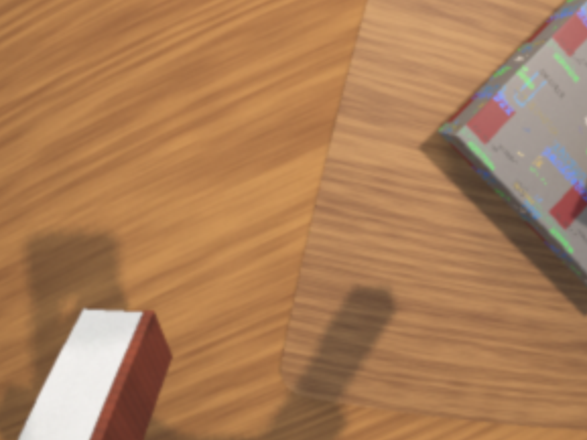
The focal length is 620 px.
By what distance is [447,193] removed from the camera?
10.67 inches

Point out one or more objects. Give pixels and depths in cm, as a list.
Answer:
- box (581,116): 23.2 cm

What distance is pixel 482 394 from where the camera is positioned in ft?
0.951

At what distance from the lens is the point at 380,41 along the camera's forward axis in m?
0.259

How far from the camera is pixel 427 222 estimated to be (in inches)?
10.77
